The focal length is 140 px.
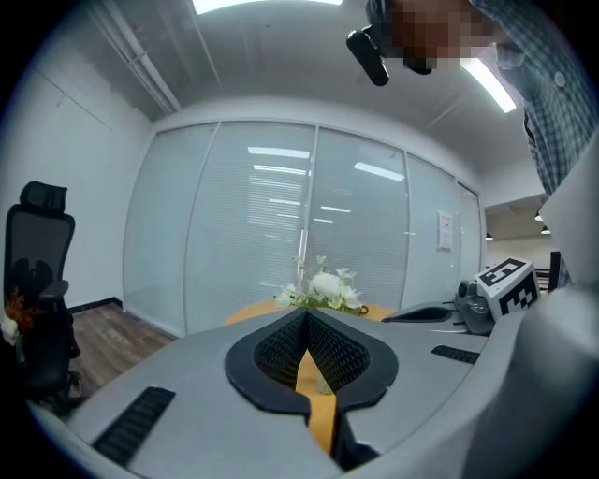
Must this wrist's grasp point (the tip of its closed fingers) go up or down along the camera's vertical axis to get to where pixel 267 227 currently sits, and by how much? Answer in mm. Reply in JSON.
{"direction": "up", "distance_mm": 145}

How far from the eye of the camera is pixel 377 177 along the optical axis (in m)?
1.258

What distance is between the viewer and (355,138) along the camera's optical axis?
4.175 ft

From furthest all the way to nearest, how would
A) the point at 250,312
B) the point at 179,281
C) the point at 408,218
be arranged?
the point at 408,218 > the point at 179,281 > the point at 250,312

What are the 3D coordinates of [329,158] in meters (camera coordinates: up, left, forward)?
(0.766, -0.247, 1.229)

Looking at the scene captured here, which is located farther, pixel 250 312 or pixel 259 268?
pixel 259 268

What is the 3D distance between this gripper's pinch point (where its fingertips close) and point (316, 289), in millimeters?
171

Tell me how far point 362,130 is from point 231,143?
140.5 cm

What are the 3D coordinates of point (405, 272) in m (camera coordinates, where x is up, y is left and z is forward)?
(-0.338, -1.017, 1.218)

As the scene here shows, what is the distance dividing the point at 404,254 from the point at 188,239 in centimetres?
204.2

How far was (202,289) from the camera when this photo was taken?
1042mm

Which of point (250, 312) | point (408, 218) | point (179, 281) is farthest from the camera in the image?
point (408, 218)

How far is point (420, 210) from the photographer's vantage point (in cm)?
128.0

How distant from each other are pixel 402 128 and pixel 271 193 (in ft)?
6.340

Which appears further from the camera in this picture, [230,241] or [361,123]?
[361,123]

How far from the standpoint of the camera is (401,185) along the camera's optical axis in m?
1.279

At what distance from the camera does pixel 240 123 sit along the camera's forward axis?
3.859ft

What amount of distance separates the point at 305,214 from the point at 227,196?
697 mm

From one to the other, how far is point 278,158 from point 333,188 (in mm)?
576

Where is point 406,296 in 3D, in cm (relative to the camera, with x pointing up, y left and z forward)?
(-58.2, -104.3, 119.6)

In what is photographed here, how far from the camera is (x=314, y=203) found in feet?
3.891

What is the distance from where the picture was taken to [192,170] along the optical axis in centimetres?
109.8

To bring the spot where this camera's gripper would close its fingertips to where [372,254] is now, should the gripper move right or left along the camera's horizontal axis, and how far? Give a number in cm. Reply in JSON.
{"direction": "right", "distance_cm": 61.5}

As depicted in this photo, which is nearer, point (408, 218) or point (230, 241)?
point (230, 241)

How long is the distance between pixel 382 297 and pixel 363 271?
1.119ft

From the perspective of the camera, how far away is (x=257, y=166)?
1162 millimetres

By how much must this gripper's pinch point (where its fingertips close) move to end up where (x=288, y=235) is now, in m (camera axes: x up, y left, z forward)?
(0.083, 0.131, 1.037)
